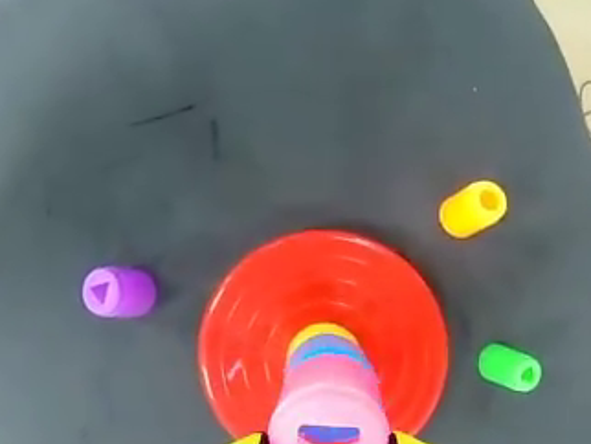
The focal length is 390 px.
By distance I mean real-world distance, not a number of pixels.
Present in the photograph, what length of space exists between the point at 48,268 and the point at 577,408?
466 millimetres

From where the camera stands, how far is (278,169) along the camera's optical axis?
0.28 metres

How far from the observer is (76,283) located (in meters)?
0.28

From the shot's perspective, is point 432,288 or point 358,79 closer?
point 432,288

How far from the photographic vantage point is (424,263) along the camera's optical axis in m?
0.27

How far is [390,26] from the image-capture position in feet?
0.99

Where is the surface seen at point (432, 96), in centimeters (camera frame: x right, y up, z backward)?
(10.5, 10.5, -28.8)

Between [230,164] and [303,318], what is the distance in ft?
0.42

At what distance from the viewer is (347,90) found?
294mm

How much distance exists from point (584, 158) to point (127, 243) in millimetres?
387

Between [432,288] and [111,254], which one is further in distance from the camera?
[111,254]

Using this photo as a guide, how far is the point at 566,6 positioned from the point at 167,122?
171.0 cm

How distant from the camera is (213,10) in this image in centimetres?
31.9

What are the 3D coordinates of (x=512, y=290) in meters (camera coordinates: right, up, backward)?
(0.162, -0.047, -0.256)

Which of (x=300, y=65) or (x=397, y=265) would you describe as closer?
(x=397, y=265)

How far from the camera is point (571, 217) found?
262mm

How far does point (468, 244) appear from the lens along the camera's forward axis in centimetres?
26.5

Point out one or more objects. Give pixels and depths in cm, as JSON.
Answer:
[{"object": "pink cylinder", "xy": [327, 419], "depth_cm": 9.5}]
